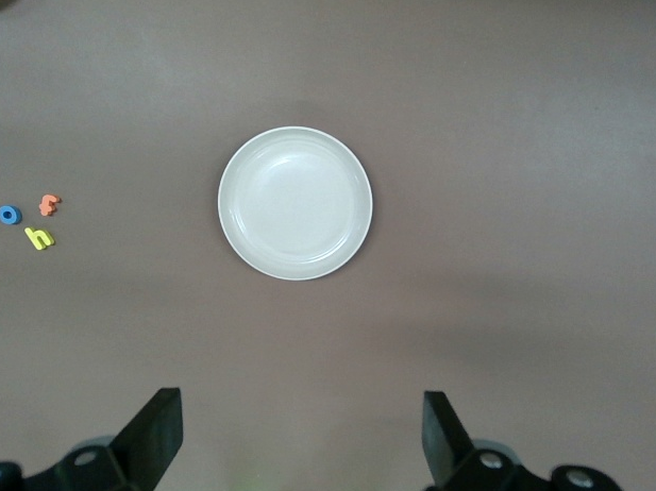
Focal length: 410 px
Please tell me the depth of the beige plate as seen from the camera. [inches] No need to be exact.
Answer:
22 inches
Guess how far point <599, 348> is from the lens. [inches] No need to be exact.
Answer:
23 inches
